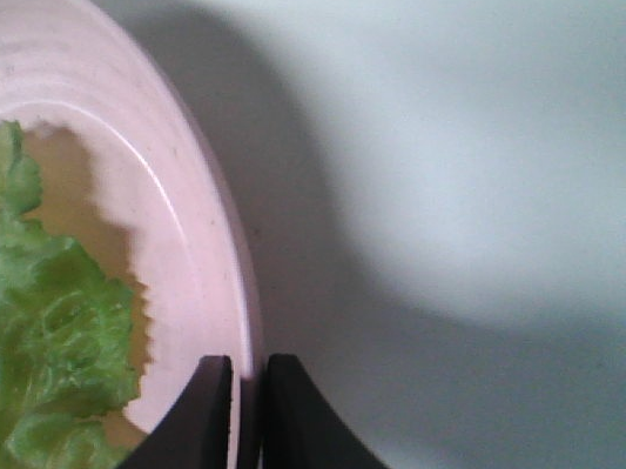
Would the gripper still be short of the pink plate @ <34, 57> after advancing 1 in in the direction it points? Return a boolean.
true
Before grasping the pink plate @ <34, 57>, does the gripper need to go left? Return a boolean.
true
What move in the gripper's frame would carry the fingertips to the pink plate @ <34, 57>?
left 2.4 in / up 2.5 in / forward 3.0 in
